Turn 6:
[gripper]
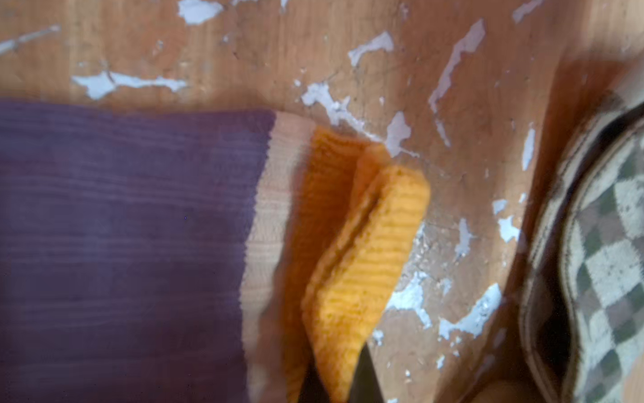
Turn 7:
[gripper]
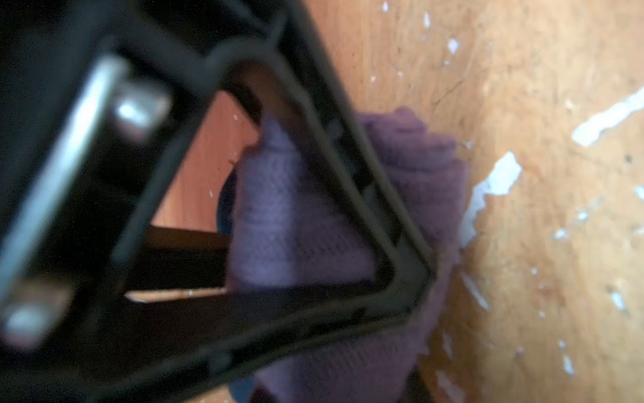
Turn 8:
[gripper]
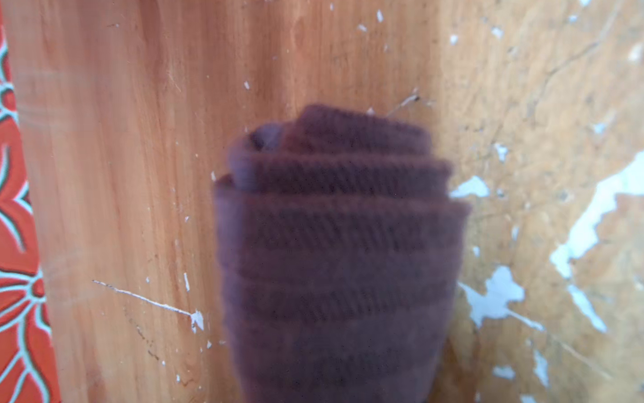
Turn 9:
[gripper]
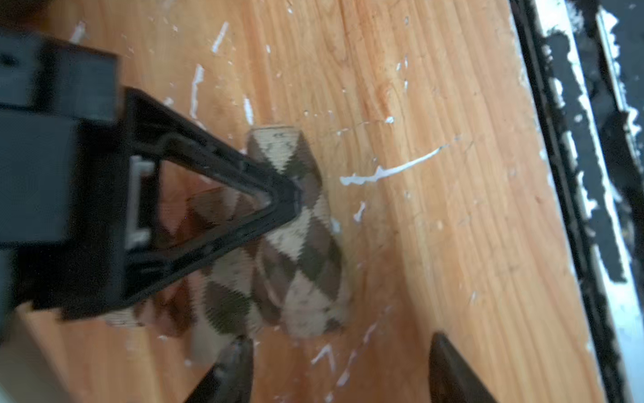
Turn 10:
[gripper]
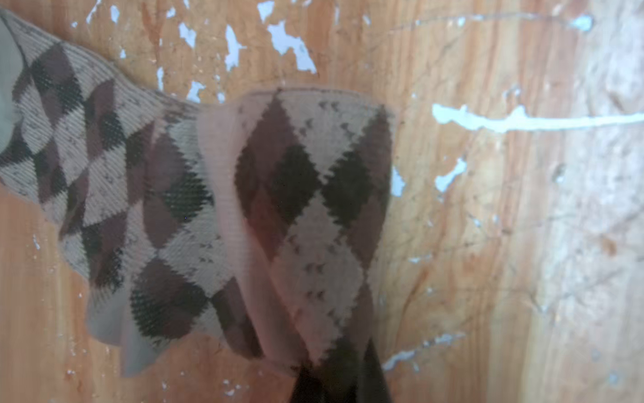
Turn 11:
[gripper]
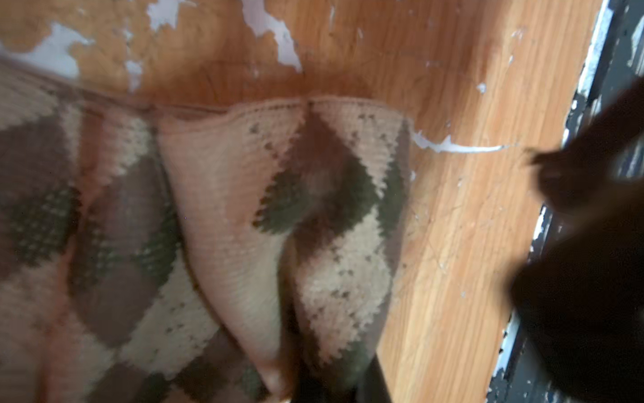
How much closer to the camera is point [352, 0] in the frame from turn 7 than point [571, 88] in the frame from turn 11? 2.7 cm
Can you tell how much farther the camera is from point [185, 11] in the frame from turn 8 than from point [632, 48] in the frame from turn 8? approx. 8.6 cm
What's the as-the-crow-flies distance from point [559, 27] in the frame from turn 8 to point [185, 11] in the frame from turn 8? approx. 15.0 cm
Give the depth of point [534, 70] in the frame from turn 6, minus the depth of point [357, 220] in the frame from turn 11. 3.8 cm
